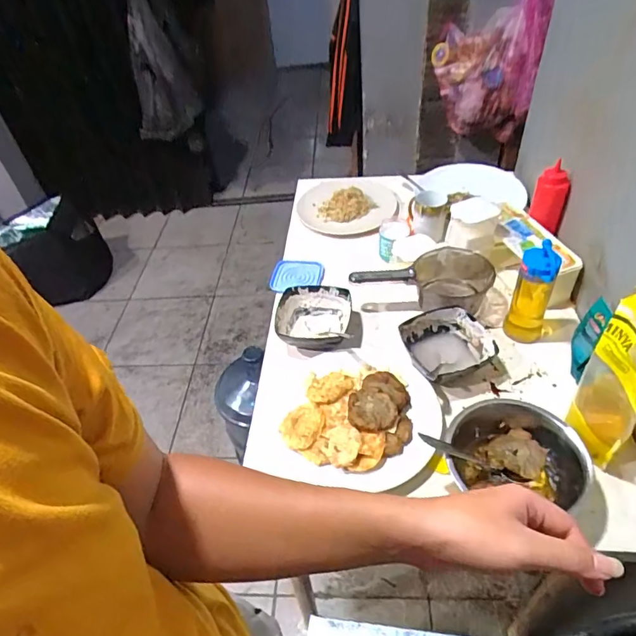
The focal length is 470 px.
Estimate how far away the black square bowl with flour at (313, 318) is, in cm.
91.5
